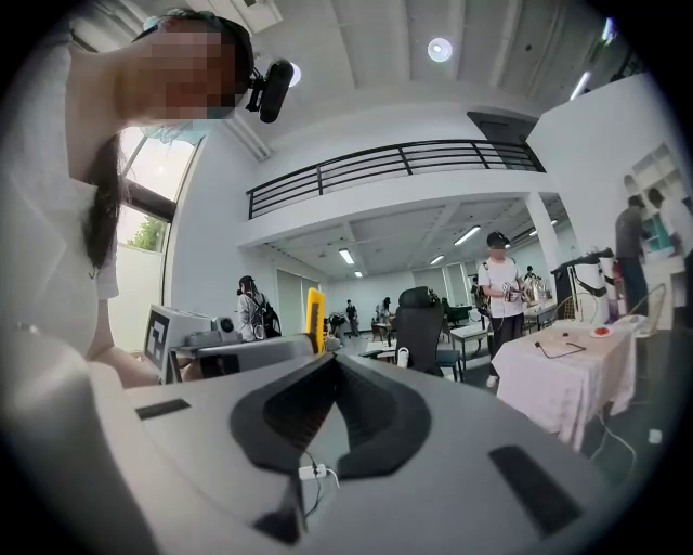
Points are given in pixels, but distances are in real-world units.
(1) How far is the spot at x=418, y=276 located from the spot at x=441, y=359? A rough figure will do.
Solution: roughly 401 cm
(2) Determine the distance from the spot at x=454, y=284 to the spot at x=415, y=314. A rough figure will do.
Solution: roughly 440 cm
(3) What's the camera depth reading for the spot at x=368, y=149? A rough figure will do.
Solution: roughly 257 cm
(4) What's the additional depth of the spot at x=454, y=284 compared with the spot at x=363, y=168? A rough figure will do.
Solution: roughly 206 cm
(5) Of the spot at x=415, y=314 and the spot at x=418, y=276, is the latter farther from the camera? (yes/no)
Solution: yes
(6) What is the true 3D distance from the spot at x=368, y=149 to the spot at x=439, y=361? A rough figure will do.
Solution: roughly 341 cm
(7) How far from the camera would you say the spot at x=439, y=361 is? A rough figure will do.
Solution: roughly 123 cm
